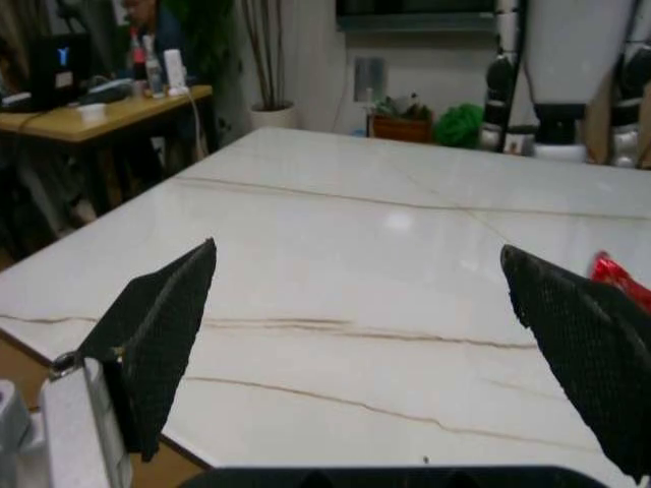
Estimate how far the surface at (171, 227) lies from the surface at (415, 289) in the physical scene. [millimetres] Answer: It's about 452mm.
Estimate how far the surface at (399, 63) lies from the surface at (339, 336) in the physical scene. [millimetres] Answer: It's about 2353mm.
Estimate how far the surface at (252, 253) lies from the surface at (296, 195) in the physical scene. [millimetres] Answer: It's about 190mm.
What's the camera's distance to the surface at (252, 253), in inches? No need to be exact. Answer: Its depth is about 21in.
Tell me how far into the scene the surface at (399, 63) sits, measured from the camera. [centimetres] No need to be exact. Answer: It's 241cm away.
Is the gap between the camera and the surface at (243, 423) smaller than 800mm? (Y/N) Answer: Y.
